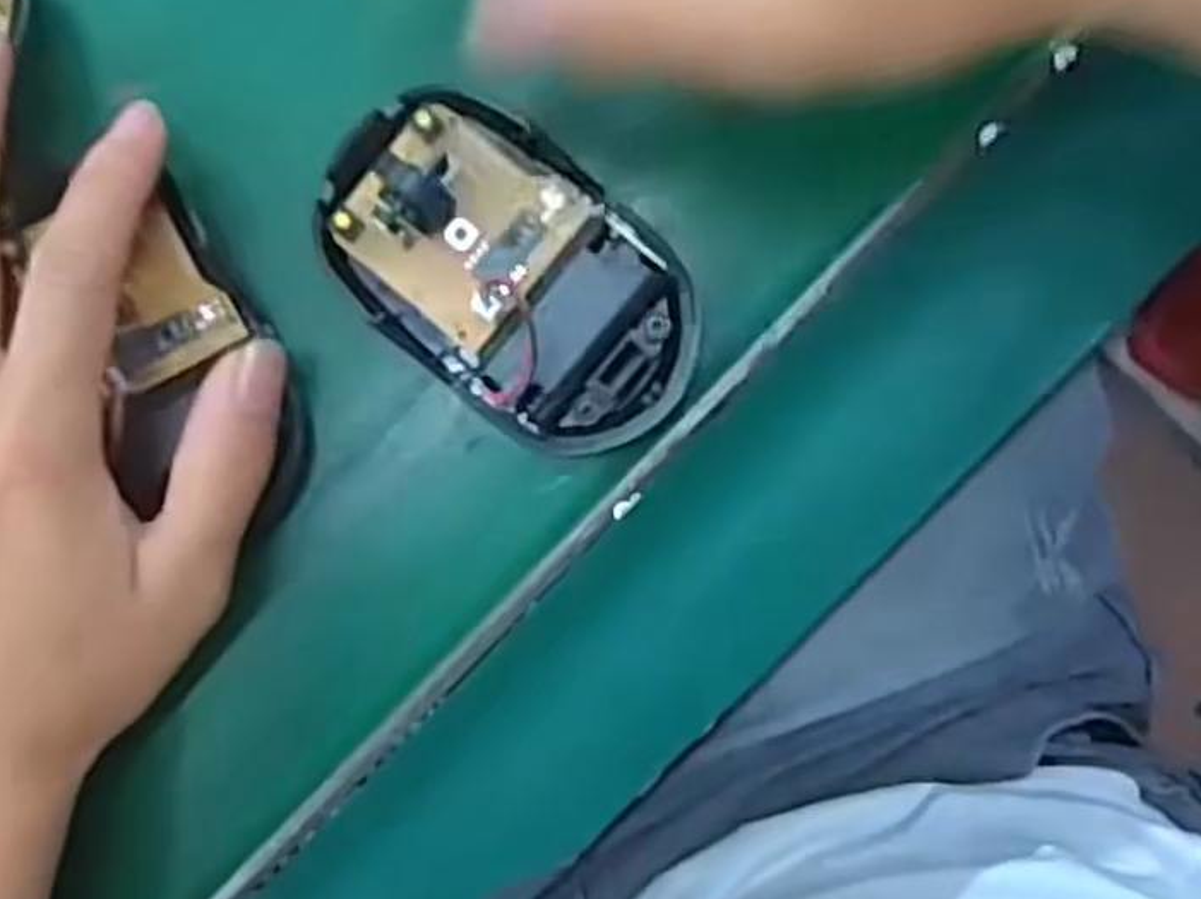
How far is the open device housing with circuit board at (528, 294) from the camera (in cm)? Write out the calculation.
Endpoints: (347, 137), (673, 409)
Physical size ~ 10.1 cm
Size in pixels = sqrt((673 - 347)**2 + (409 - 137)**2) = 425 px
Focal length ~ 1200 px
Distance = focal length * physical size / size in pixels = 1200 * 10.1 / 425 = 28.5 cm
